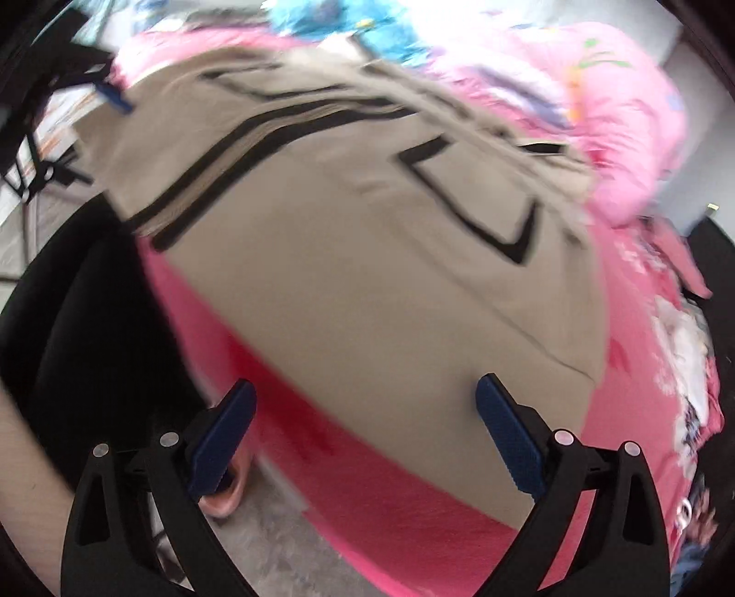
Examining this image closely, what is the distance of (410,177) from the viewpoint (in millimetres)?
176

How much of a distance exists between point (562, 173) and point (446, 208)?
267mm

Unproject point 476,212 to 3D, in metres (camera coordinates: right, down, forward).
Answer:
(0.076, -0.065, 0.180)

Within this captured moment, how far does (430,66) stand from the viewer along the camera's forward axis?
53.0 centimetres

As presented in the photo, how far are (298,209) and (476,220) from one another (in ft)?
0.380

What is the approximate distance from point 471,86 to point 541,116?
19.1 cm

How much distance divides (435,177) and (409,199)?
43 mm

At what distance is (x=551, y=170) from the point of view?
0.278 meters

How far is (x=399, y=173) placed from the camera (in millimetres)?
175

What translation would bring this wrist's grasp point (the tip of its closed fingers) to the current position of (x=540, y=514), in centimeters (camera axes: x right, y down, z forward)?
(3.6, 0.9, -8.9)

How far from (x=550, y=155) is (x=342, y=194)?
0.336 meters

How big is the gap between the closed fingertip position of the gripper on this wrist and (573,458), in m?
0.094

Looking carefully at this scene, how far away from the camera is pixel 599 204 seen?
1.225 feet

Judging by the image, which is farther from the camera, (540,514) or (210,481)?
(210,481)

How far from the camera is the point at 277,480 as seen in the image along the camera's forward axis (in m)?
0.094

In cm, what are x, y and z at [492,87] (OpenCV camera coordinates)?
(30.4, -53.2, 48.5)

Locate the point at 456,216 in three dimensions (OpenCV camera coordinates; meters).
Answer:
(0.058, -0.058, 0.171)

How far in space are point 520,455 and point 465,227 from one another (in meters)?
0.138

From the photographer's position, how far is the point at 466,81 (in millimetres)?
515

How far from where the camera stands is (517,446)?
7.5 centimetres

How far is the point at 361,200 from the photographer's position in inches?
6.03

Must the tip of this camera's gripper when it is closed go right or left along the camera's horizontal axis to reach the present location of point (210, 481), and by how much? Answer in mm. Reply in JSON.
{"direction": "left", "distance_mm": 47}
